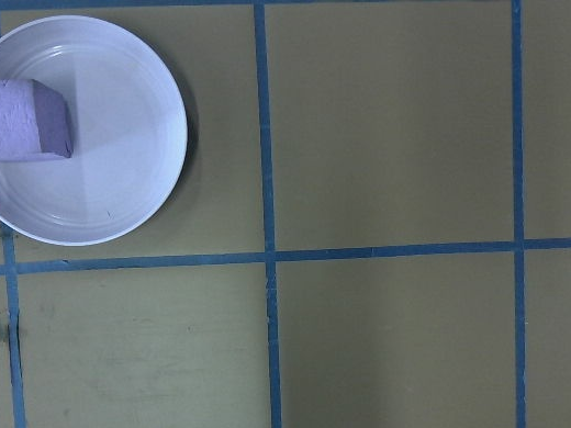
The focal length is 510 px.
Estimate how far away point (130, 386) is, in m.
0.477
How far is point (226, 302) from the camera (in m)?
0.478
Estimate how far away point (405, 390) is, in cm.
49.0
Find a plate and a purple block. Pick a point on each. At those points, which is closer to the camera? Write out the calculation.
Plate: pixel (88, 198), depth ~ 46.5 cm
Purple block: pixel (12, 120), depth ~ 40.0 cm
Compare the depths: 40.0 < 46.5
Closer: purple block
